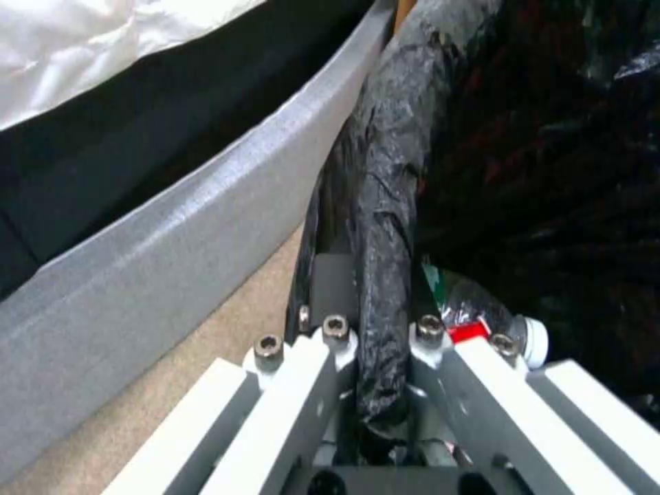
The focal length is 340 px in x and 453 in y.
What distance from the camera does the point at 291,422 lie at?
71 millimetres

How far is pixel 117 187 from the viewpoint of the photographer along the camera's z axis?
371 millimetres

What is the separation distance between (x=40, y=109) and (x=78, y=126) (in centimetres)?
5.5

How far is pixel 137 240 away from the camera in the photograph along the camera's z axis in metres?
0.394

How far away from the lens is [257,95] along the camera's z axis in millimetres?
481

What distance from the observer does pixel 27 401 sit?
0.374 metres

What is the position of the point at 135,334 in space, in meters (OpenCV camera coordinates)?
(-0.258, 0.088, 0.444)

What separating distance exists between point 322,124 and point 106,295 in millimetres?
378

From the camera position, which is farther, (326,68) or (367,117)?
(326,68)

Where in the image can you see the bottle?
(495, 319)

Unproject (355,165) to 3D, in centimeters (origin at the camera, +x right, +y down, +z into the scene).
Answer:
(0.9, -2.2, 12.3)

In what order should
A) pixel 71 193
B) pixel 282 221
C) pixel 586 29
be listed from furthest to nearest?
pixel 282 221 > pixel 71 193 > pixel 586 29

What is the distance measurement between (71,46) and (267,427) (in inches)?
11.87

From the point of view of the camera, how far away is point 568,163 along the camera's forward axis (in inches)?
8.44

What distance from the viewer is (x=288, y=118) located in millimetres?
534

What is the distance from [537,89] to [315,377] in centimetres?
18.6

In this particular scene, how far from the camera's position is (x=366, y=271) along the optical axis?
0.101 m
